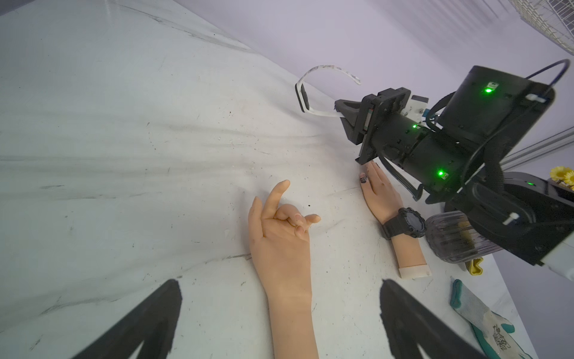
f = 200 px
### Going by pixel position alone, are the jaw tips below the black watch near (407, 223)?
Yes.

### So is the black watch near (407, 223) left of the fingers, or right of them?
Going by the photo, right.

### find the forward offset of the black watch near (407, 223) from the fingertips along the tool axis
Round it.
Something like 0.22 metres.

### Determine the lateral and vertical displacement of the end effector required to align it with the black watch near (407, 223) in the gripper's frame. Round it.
It's 0.22 metres to the right and 0.14 metres down in the gripper's frame.

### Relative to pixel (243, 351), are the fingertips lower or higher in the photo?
The fingertips are higher in the photo.

